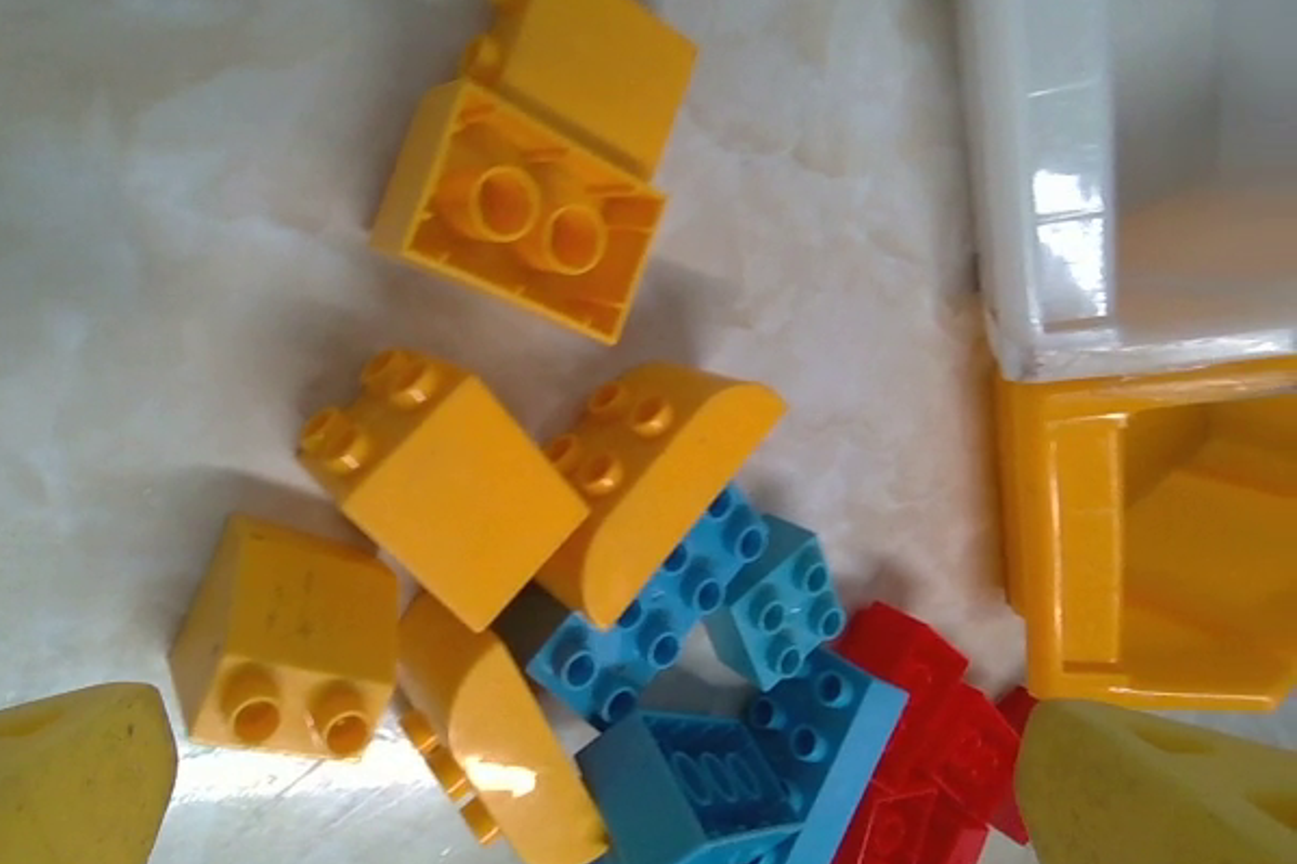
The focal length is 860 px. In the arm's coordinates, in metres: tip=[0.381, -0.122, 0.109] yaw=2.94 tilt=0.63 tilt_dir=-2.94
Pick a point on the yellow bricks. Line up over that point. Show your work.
Yellow bricks: pixel (442, 481)
Going straight down, the gripper lands at: (389, 557)
Error right in the image ≈ 0.010 m
Error up in the image ≈ 0.011 m
Image right, in the arm's axes = (cos(yaw), sin(yaw)) = (cos(2.94), sin(2.94)) = (-0.980, 0.200)
Image up, in the arm's axes = (-sin(yaw), cos(yaw)) = (-0.200, -0.980)
Move = error right × image right + error up × image up = 0.010 × (-0.980, 0.200) + 0.011 × (-0.200, -0.980) = (-0.012, -0.009) m
Target = tip + move = (0.381, -0.122) + (-0.012, -0.009) = (0.369, -0.131) m
Distance to move = √((-0.012)² + (-0.009)²) = 0.015 m
Lined up before the move (within 0.02 m)? 0.015 < 0.02, so yes
